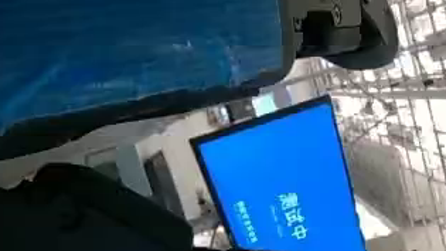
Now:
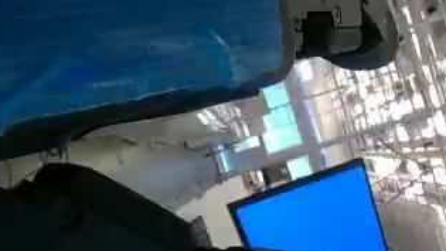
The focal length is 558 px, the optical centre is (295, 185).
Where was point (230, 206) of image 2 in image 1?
[192, 141]
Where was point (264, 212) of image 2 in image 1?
[227, 148]
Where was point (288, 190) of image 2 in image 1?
[252, 127]
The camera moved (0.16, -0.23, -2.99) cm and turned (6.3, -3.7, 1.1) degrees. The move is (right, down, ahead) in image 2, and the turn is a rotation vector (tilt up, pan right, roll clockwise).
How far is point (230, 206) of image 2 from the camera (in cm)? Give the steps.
Match in image 1: (192, 141)
Lens distortion: small
With the camera's turn undone = (192, 141) rotated by (-6.3, 3.7, -1.1) degrees = (229, 204)
Shift in y = 204 - 206 = -2 px, too small to triangulate
Estimated depth ~ 133.7 cm
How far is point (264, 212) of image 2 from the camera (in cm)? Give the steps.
Match in image 1: (227, 148)
Lens distortion: small
With the camera's turn undone = (227, 148) rotated by (-6.3, 3.7, -1.1) degrees = (263, 210)
Shift in y = 210 - 212 = -2 px, too small to triangulate
Estimated depth ~ 134.6 cm
